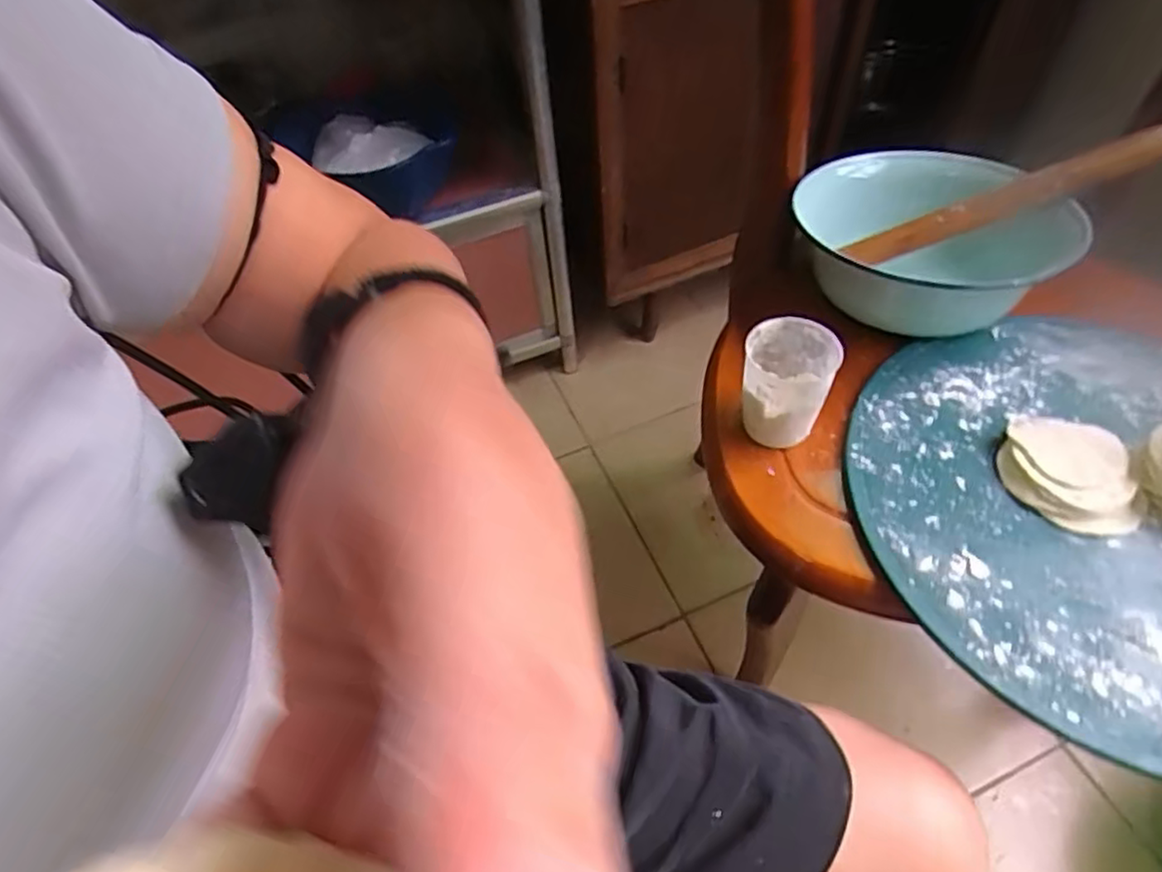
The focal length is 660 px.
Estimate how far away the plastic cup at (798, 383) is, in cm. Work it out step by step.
Edge pixels: (790, 316), (790, 448)
Physical span ≈ 9.4 cm
Apparent span = 448 - 316 = 132 px
Distance = focal length · physical span / apparent span = 660 · 9.4 / 132 = 47.0 cm
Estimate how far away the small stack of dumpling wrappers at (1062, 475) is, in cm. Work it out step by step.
Edge pixels: (998, 475), (1134, 475)
Physical span ≈ 9.1 cm
Apparent span = 1134 - 998 = 136 px
Distance = focal length · physical span / apparent span = 660 · 9.1 / 136 = 44.2 cm
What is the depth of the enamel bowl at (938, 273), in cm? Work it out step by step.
Edge pixels: (798, 228), (1093, 228)
Physical span ≈ 25.0 cm
Apparent span = 1093 - 798 = 295 px
Distance = focal length · physical span / apparent span = 660 · 25.0 / 295 = 55.9 cm
